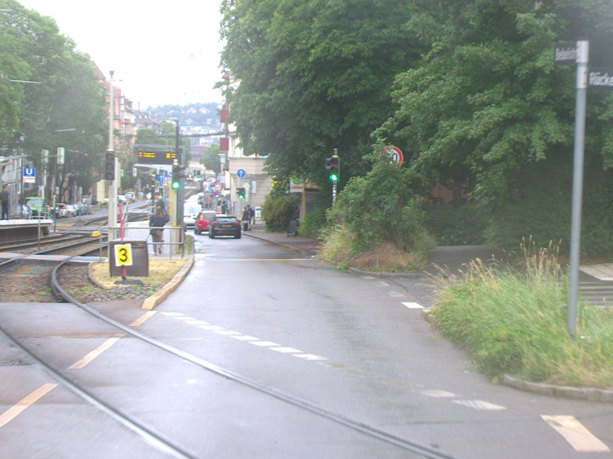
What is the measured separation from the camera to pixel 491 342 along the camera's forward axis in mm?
14834

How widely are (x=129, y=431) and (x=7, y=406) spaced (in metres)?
0.97

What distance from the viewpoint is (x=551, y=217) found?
102ft

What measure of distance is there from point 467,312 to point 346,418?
714 centimetres

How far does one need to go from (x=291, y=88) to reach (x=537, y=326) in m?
40.1

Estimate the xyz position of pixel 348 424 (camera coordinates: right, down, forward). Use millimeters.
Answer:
(275, 1269, 10005)

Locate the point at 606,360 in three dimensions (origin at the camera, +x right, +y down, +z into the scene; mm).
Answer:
(2451, 1067, 12518)

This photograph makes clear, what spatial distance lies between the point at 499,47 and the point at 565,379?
18486 millimetres

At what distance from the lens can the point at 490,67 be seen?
31.3 m

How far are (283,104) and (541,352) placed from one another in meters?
42.1

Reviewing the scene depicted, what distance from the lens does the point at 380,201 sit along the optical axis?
34.3m

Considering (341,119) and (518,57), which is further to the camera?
(341,119)

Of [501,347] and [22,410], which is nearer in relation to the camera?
[22,410]

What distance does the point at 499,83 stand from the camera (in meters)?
31.7

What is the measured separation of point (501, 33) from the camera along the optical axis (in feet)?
107

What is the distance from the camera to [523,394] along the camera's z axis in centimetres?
1191

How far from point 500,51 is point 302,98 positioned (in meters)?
23.5

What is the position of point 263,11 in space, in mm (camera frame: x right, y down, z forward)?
(-1570, -7877, 55444)

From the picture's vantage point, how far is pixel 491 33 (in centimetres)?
3242

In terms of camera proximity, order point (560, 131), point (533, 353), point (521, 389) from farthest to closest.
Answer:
point (560, 131) > point (533, 353) > point (521, 389)

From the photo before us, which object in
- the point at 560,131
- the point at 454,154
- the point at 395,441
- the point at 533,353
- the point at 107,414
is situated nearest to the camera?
the point at 395,441

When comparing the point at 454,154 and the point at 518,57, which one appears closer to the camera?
the point at 518,57

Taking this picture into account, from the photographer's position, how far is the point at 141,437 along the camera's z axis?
931 centimetres
